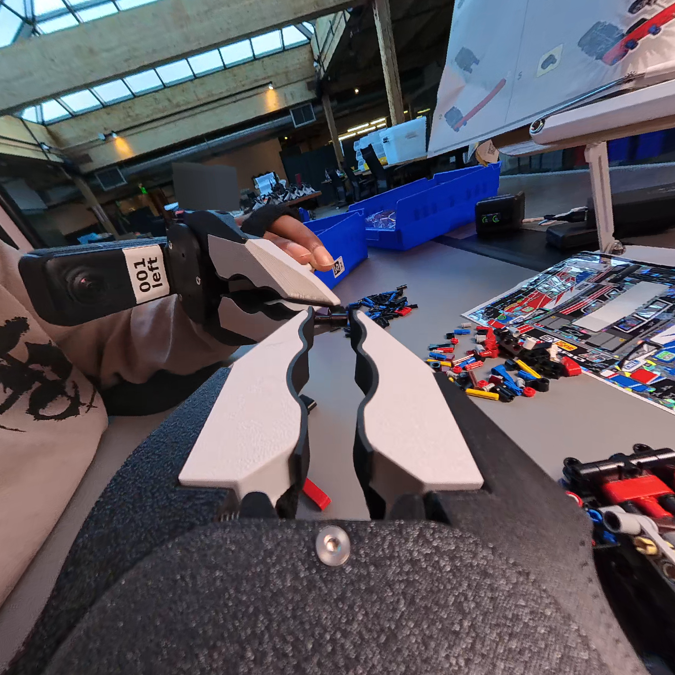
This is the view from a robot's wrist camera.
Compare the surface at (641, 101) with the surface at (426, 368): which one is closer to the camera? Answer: surface at (426, 368)
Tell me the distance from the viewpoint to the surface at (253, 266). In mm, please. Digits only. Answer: 164
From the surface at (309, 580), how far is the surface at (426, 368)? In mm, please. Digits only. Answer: 67
